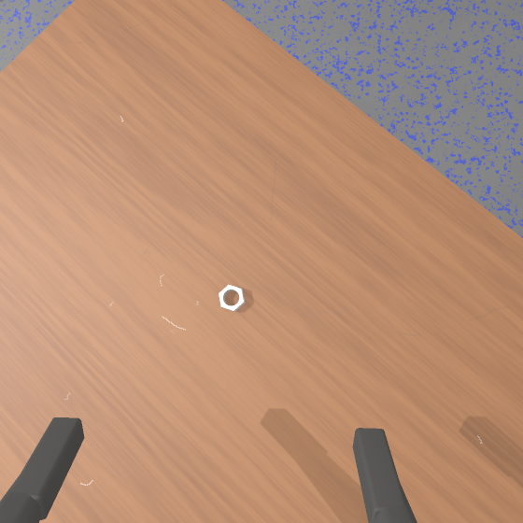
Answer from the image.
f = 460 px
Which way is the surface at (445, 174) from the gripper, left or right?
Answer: Right, that's it.
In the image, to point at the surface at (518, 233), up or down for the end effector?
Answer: Up.
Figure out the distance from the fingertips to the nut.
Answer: 76 millimeters away.
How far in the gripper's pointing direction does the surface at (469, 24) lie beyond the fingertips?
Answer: Close to 144 millimeters.
